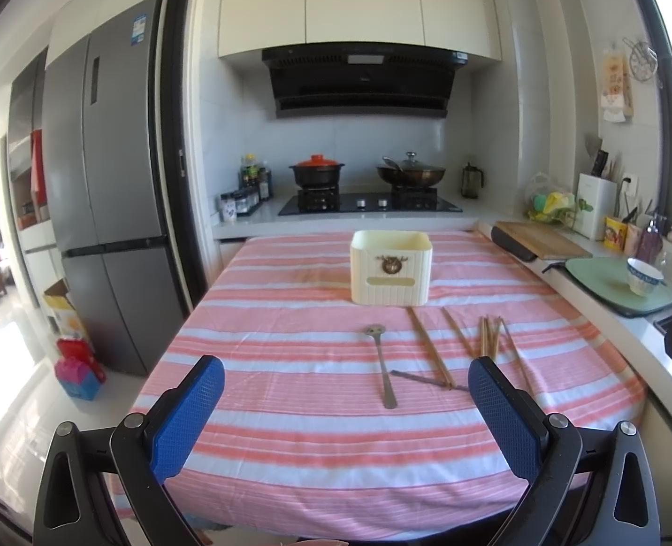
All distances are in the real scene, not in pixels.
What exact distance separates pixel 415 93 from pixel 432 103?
12.2 centimetres

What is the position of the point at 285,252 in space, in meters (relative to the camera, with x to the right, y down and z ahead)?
(-0.156, -0.062, 0.879)

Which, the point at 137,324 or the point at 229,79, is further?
the point at 137,324

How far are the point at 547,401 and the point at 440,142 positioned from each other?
1450 millimetres

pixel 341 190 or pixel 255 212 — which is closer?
pixel 255 212

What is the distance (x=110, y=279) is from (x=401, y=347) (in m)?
1.31

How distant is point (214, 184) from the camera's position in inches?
40.92

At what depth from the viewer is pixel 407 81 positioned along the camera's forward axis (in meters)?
1.13

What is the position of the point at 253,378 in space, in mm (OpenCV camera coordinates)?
(-127, 160, 409)

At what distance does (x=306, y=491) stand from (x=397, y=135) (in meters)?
1.55

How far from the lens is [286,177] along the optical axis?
1.50 meters

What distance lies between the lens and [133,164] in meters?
0.85

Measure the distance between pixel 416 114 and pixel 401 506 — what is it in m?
1.54

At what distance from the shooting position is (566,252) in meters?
0.62

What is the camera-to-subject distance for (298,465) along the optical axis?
10.75 inches

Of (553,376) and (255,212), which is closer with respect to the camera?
(553,376)

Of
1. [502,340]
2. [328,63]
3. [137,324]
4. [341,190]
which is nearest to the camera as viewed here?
[502,340]

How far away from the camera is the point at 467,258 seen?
77.5 centimetres

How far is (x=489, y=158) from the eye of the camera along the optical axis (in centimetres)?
122.2

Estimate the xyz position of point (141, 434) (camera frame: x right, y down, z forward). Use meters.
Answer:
(-0.056, 0.046, 0.059)

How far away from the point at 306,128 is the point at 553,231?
1.25m

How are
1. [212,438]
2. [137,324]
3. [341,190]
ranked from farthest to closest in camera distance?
[341,190] → [137,324] → [212,438]

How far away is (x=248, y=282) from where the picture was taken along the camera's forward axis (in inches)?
27.53
